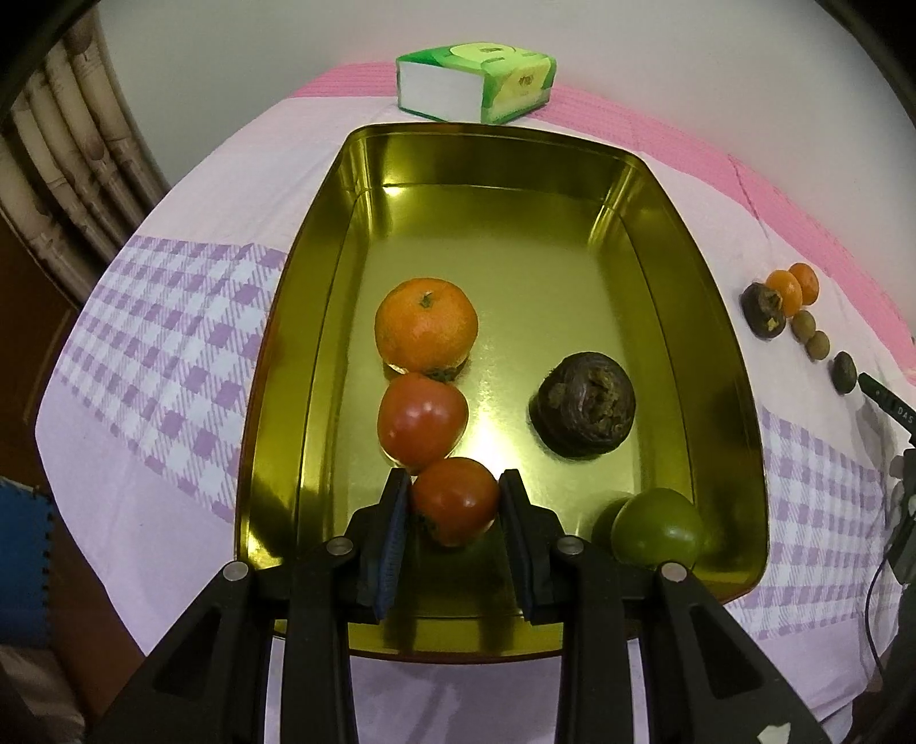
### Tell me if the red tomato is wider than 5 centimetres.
nope

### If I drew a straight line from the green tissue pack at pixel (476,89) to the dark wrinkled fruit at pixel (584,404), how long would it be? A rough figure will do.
25 centimetres

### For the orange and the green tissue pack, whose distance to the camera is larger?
the green tissue pack

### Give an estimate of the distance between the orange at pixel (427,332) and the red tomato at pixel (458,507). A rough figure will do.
6 centimetres

